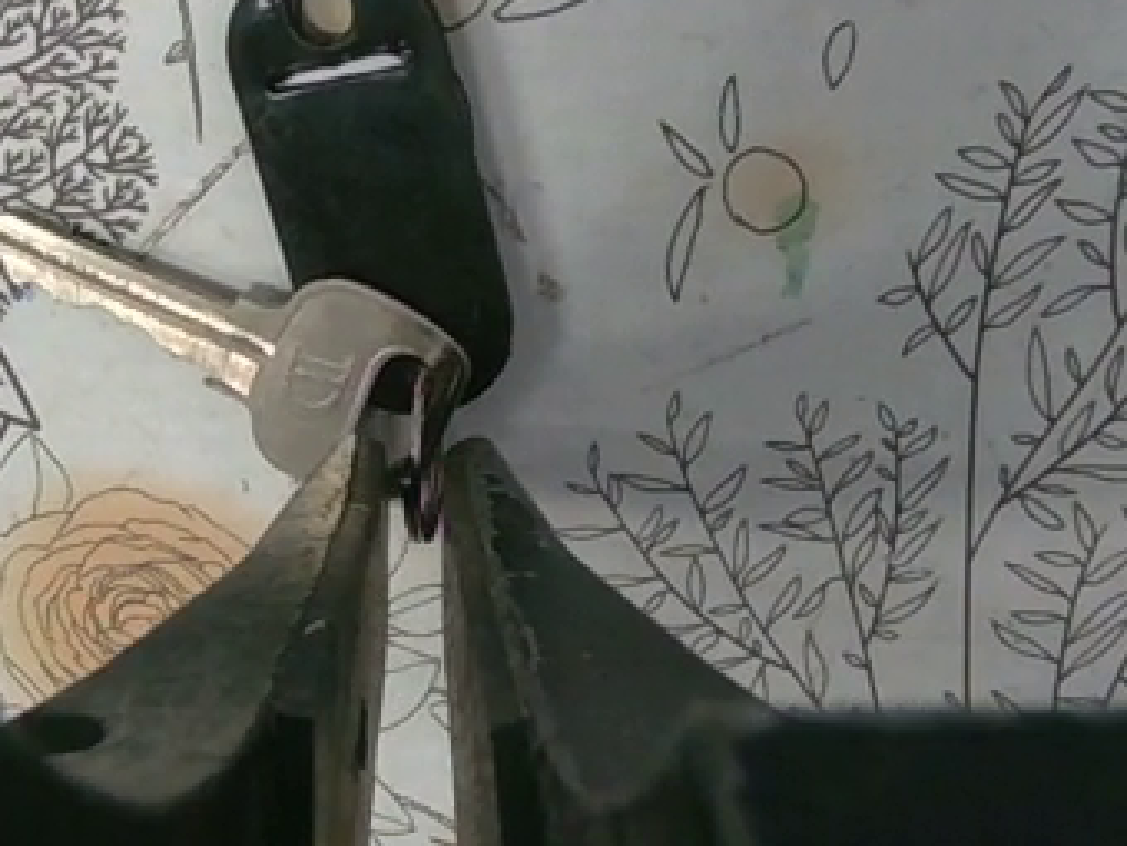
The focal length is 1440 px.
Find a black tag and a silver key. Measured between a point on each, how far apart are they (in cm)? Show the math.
Black tag: at (339, 61), depth ≈ 13.7 cm
Silver key: at (293, 350), depth ≈ 14.6 cm
Difference in the image plane ≈ 2.8 cm
Depth difference = 14.6 - 13.7 = 0.9 cm
Straight-line distance = sqrt(difference in the image plane^2 + depth difference^2) = sqrt(2.8^2 + 0.9^2) = 2.9 cm
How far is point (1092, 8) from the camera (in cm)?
12.7
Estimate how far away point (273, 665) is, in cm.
8.8
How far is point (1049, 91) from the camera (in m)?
0.130
